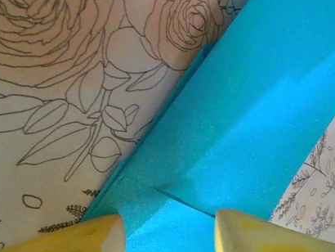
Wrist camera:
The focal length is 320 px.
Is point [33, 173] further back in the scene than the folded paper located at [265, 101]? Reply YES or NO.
NO
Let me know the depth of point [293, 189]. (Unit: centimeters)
16.5cm
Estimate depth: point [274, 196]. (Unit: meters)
0.141m
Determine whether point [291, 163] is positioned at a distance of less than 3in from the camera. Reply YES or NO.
NO
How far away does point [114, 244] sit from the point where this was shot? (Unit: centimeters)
8.4cm
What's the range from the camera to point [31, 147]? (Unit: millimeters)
70mm
